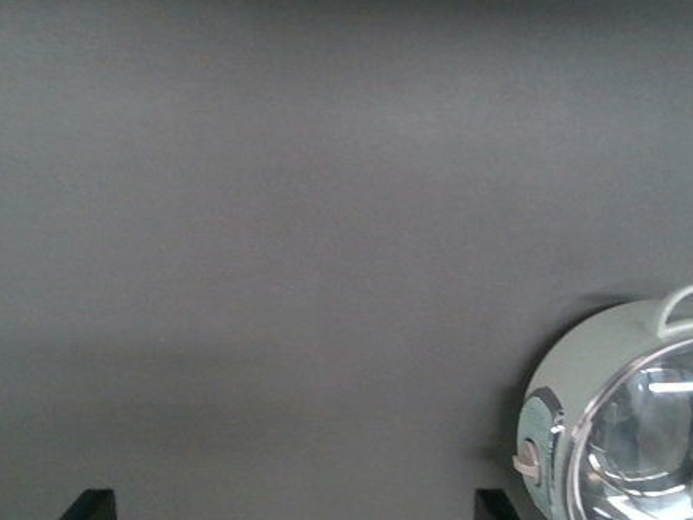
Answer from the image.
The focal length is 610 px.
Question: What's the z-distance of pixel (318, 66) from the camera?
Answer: 0.572 m

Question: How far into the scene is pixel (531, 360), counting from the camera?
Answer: 0.608 m

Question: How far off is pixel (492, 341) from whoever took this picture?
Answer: 0.605 m

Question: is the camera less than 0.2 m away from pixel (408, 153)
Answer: No

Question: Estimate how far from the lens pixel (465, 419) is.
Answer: 0.616 m

